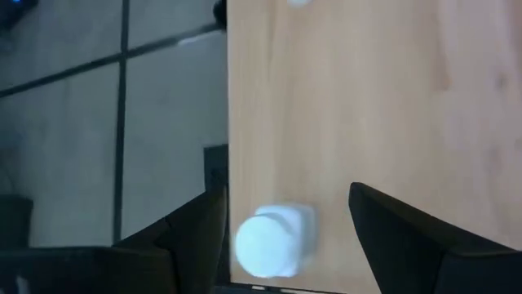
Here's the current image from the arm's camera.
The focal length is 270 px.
Is my end effector aligned on the white bottle seen at (274, 245) inside 30 mm?
=> no
At what distance from the camera does the white bottle seen at (274, 245) appear in millimeters?
=> 170 mm
